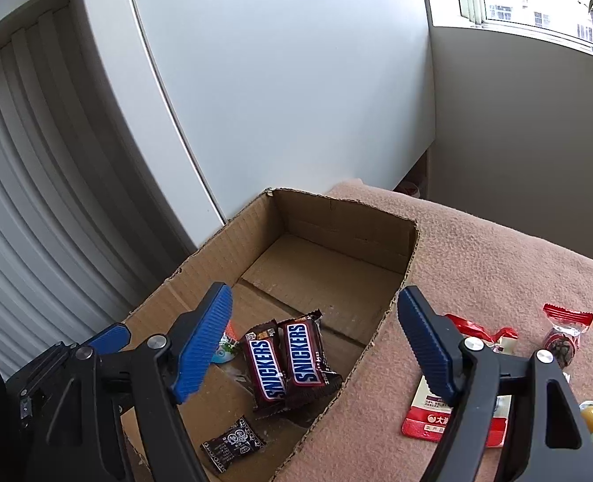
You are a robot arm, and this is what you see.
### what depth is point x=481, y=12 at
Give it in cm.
67.2

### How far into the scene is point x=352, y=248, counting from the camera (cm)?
26.4

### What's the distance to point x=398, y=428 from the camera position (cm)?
14.8

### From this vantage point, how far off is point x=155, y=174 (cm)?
19.4

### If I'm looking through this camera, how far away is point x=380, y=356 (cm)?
19.4

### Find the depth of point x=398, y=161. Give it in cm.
52.0

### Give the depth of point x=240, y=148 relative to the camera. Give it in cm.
25.3

